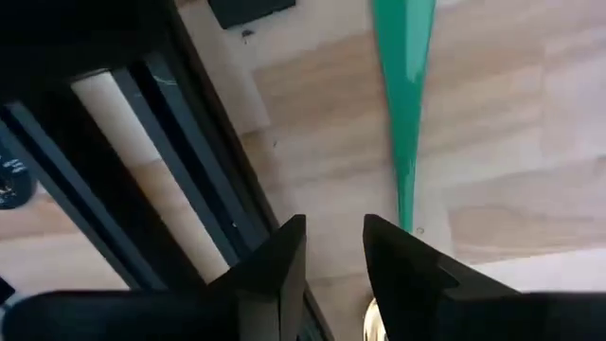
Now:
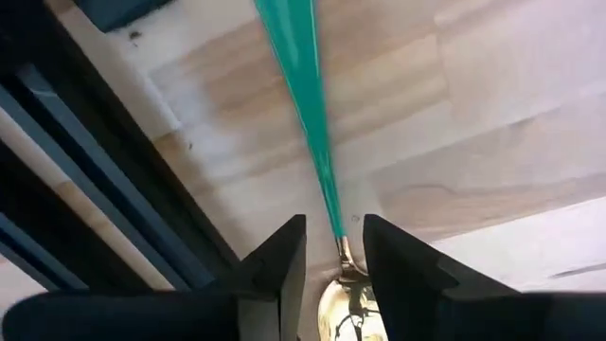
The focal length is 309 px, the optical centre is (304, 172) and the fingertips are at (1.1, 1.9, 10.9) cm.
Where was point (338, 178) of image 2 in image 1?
[415, 189]
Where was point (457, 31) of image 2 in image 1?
[564, 64]
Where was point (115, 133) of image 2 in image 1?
[213, 125]
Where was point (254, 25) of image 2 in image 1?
[364, 37]
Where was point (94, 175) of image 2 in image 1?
[187, 162]
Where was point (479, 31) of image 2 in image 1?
[584, 66]
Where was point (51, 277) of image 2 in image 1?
[122, 259]
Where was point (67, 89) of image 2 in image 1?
[183, 80]
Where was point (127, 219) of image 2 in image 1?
[207, 205]
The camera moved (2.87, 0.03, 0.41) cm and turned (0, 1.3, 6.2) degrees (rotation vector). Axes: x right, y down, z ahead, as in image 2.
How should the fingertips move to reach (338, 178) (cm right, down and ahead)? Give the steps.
In image 1: (415, 189)
Lens distortion: small
With the camera's turn undone = (415, 189) rotated by (0, -1.3, -6.2) degrees = (408, 177)
Shift in x = 408 - 338 = 70 px
Pixels from centre = 408 - 304 = 104 px
Depth = (focal length * move right - pixels from centre * move ahead) / shift = (309 * 2.87 - 104 * 0.41) / 70 = (886.83 - 42.64) / 70 = 844.19 / 70 = 12.1 cm
Right of the camera = (x - centre x) * depth / focal length = (338 - 304) * 12.1 / 309 = 1.3 cm
Down from the camera = (y - centre y) * depth / focal length = (178 - 172) * 12.1 / 309 = 0.2 cm
From the fingertips = (right, down, depth) - fingertips = (1.3, 0.2, 12.1) - (1.1, 1.9, 10.9) = (0.2, -1.7, 1.2) cm
Would closing now pinch that exact spot? no
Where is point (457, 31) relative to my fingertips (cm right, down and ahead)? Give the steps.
In image 1: (564, 64)
Lens distortion: small
With the camera's turn undone = (564, 64) rotated by (0, -1.3, -6.2) degrees = (539, 39)
Shift in x = 539 - 457 = 82 px
Pixels from centre = 539 - 304 = 235 px
Depth = (focal length * move right - pixels from centre * move ahead) / shift = (309 * 2.87 - 235 * 0.41) / 82 = (886.83 - 96.35) / 82 = 790.48 / 82 = 9.6 cm
Right of the camera = (x - centre x) * depth / focal length = (457 - 304) * 9.6 / 309 = 4.8 cm
Down from the camera = (y - centre y) * depth / focal length = (31 - 172) * 9.6 / 309 = -4.4 cm
From the fingertips = (right, down, depth) - fingertips = (4.8, -4.4, 9.6) - (1.1, 1.9, 10.9) = (3.7, -6.3, -1.3) cm
Would closing now pinch that exact spot? no
